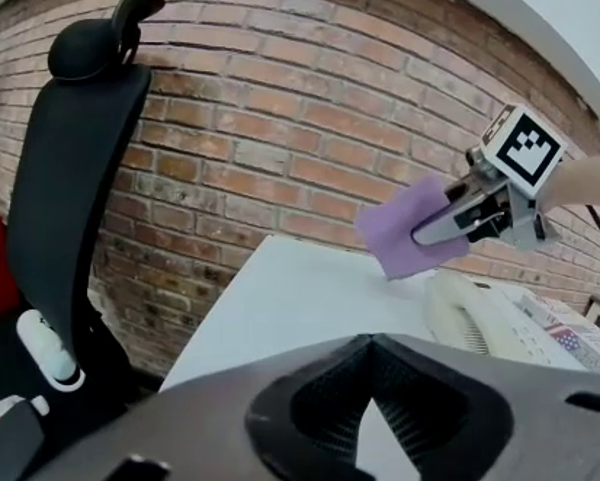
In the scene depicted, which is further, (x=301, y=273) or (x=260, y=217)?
(x=260, y=217)

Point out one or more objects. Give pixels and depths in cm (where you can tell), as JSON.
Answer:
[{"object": "office chair", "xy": [80, 207]}, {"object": "phone", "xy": [500, 318], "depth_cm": 16.4}, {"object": "cloth", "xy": [401, 231], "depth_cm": 24.6}]

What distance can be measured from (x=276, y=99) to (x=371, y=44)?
0.237m

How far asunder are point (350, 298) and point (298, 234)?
0.728 feet

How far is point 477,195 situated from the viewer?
169mm

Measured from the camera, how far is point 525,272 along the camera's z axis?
0.476m

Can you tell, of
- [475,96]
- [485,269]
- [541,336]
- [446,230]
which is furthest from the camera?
[485,269]

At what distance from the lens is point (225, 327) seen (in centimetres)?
22.9

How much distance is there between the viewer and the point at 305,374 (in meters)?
0.072

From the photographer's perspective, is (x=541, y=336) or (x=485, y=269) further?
(x=485, y=269)

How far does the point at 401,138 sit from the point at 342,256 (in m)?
0.293

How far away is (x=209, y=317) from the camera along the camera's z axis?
0.779 feet

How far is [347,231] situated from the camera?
0.491 meters

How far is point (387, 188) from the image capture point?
0.449m

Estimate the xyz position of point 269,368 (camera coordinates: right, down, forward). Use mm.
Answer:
(-13, 48, 80)

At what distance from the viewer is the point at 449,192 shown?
238mm

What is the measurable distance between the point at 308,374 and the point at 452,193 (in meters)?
0.274

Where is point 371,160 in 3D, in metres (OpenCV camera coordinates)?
(0.147, -0.173, 0.434)
